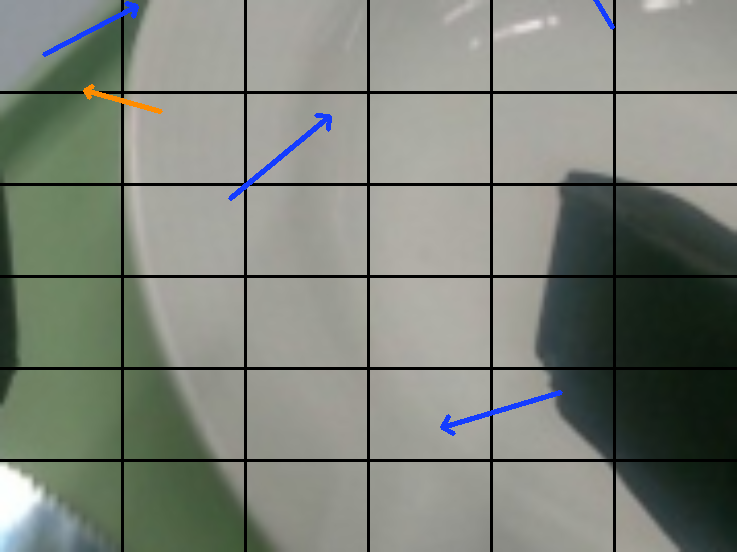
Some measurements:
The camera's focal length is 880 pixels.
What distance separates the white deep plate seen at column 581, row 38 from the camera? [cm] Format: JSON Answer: {"result_cm": 21.8}
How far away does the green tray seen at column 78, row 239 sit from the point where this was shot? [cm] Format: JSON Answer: {"result_cm": 16.2}
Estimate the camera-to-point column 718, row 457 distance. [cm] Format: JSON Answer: {"result_cm": 8.8}
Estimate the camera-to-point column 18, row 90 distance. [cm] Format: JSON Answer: {"result_cm": 16.3}
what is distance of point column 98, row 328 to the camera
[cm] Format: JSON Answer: {"result_cm": 15.5}
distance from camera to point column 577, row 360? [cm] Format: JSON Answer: {"result_cm": 10.8}
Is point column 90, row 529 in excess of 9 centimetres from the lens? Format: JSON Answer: {"result": true}
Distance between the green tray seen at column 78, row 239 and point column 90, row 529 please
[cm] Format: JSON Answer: {"result_cm": 5.6}
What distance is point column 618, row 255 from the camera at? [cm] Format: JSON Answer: {"result_cm": 10.1}
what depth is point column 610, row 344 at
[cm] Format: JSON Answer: {"result_cm": 10.3}
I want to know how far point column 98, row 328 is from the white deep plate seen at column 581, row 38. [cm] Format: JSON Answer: {"result_cm": 13.4}
